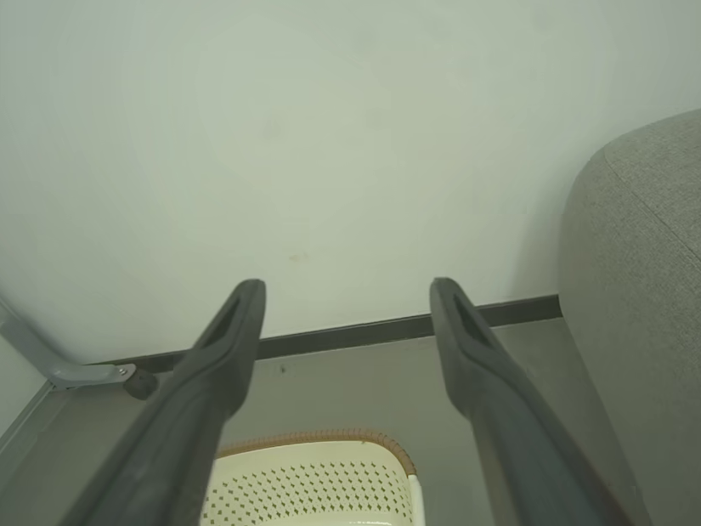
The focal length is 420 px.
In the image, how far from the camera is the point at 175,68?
53.4 cm

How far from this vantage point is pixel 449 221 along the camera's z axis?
23.92 inches

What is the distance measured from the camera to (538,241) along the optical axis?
60.6cm

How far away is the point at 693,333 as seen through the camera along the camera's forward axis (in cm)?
25.7

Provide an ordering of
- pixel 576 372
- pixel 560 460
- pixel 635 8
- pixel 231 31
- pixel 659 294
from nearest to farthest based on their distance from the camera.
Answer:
pixel 560 460, pixel 659 294, pixel 635 8, pixel 231 31, pixel 576 372

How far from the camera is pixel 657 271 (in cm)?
30.2

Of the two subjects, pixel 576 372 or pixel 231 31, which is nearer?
pixel 231 31

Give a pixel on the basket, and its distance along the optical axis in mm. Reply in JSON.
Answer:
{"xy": [321, 485], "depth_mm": 510}

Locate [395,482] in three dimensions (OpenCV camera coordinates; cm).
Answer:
(5.1, 25.3, 47.1)

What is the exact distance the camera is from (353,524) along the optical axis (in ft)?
1.692

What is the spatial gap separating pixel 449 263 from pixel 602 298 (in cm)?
27.6

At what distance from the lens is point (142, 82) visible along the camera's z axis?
21.69 inches

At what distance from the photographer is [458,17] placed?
0.458 metres

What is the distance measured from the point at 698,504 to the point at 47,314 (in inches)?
40.81

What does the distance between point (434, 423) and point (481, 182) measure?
0.349 meters

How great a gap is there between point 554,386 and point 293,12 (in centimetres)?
58.4

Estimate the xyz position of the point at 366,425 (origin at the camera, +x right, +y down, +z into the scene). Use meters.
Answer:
(0.024, 0.250, 0.635)

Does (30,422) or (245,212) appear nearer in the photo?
(245,212)
